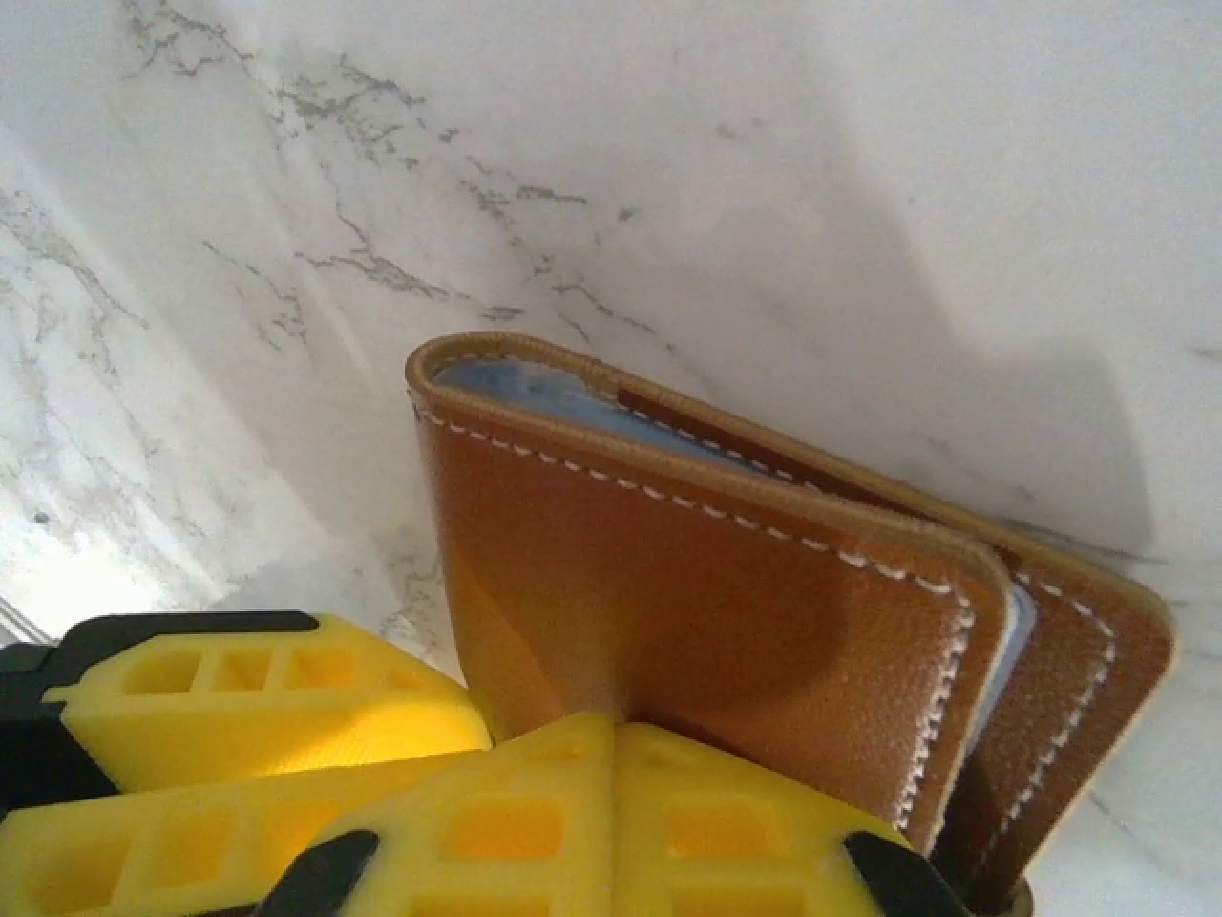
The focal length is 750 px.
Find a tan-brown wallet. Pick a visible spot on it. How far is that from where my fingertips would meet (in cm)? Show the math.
Where the fingertips would meet: pixel (615, 754), depth ≈ 9.3 cm
Tan-brown wallet: pixel (732, 587), depth ≈ 7.1 cm
Forward = object depth − fingertip depth = 7.1 − 9.3 = -2.2 cm
Right of the fingertips ≈ 1.1 cm
Down from the fingertips ≈ -2.4 cm
Distance = √(forward² + right² + down²) = √((-2.2)² + 1.1² + (-2.4)²) = 3.4 cm
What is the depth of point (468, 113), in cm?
8.6
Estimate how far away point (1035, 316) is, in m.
0.061
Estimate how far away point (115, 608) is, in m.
0.295
